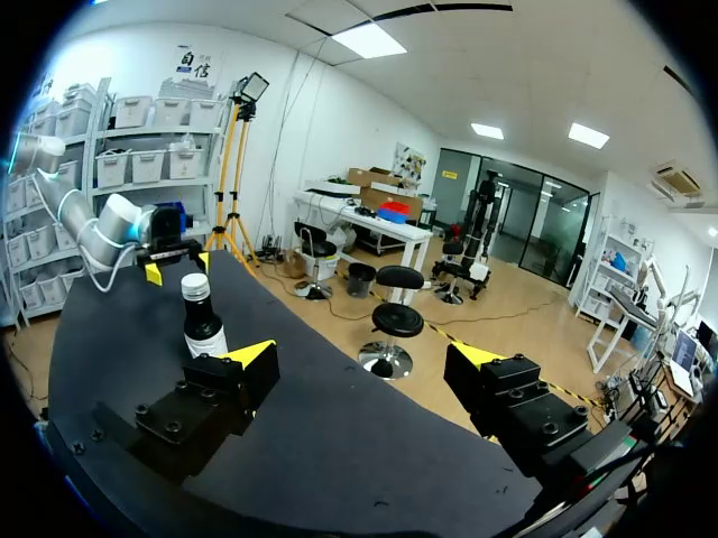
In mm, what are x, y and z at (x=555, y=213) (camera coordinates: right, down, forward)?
(3844, -1140, 3532)

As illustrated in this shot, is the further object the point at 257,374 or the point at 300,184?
the point at 300,184

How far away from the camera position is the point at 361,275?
2.183 meters

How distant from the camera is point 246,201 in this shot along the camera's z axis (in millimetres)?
2246

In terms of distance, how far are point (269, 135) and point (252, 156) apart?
0.304 meters

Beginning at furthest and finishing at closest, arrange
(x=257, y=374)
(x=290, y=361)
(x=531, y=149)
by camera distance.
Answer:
(x=531, y=149) > (x=290, y=361) > (x=257, y=374)

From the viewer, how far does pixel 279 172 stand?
7.902 feet

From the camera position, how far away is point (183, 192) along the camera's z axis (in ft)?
5.356

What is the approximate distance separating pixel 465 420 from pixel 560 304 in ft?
10.161

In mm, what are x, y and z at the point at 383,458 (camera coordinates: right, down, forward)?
(25, 272, 259)

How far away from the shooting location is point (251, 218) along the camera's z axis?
237.6cm

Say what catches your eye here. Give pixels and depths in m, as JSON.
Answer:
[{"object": "bottle", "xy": [203, 324], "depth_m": 0.266}]

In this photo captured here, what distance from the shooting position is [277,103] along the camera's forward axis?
6.496 feet

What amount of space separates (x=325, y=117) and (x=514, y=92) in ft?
7.664

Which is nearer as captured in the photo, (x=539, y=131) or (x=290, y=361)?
(x=290, y=361)

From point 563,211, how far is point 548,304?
2.209m

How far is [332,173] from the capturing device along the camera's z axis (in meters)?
2.993

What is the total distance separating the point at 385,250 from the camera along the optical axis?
344.3cm
